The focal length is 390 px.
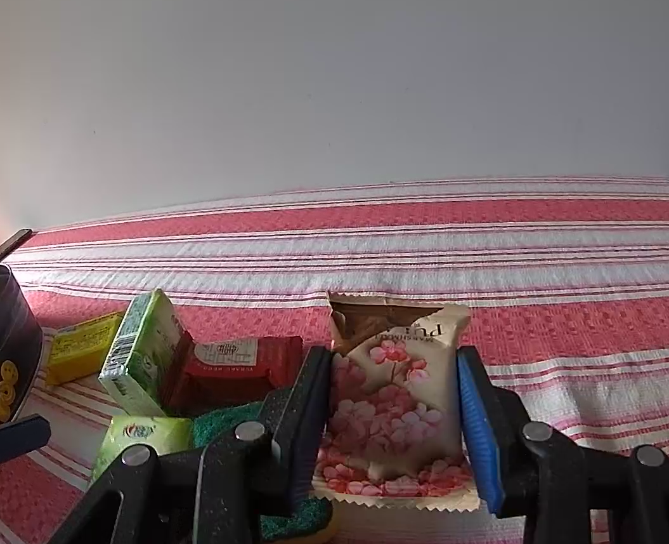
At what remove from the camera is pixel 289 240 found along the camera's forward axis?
0.35 meters

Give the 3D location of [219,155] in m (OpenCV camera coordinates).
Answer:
(-0.140, -0.135, 0.435)

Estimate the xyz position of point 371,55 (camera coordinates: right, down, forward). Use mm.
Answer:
(33, -224, 360)

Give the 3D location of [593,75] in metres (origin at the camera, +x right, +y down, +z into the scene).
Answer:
(0.295, -0.230, 0.337)

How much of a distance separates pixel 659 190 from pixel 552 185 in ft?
0.46

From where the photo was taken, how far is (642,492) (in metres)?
0.05

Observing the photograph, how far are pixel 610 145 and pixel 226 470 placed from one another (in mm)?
515

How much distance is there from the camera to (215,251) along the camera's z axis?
363mm

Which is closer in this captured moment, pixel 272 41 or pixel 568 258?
pixel 568 258

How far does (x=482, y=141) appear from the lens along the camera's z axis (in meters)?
0.40

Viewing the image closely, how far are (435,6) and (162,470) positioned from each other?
1.395ft

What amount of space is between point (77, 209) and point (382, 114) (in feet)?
1.49

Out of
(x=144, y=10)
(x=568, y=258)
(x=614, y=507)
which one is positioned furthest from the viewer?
(x=144, y=10)

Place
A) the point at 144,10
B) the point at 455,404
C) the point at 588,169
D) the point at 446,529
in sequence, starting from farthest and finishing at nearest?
the point at 588,169 > the point at 144,10 > the point at 446,529 > the point at 455,404

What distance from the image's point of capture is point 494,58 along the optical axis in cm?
34.7

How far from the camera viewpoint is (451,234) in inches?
12.47

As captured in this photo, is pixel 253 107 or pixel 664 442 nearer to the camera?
pixel 664 442

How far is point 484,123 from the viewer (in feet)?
1.28

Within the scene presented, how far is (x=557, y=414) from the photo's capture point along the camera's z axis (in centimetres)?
15.9

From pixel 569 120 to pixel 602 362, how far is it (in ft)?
1.07

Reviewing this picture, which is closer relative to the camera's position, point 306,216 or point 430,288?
point 430,288

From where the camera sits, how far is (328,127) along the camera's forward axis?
0.41 metres

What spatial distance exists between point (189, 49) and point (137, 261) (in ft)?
0.78
